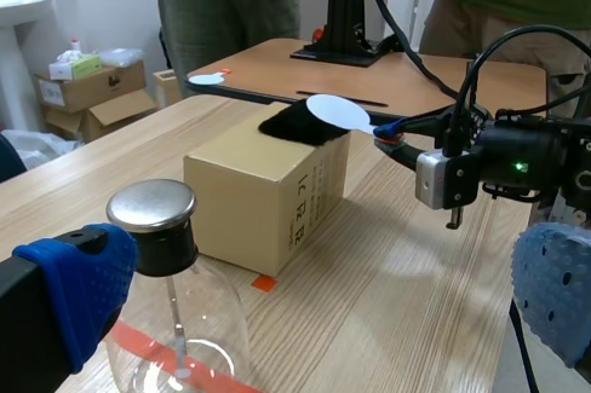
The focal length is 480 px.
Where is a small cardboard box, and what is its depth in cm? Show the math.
Location: (112, 82)
Edges: (39, 96), (145, 82)
Apparent size = √((145 - 39)² + (96 - 82)²) = 107 px
Actual size ≈ 48.2 cm
Depth = focal length · actual size / apparent size = 480 · 48.2 / 107 = 216.2 cm
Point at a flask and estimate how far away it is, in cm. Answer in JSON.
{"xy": [177, 344], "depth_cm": 28.7}
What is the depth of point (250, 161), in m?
0.41
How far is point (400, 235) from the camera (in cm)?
50.7
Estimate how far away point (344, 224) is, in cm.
52.3
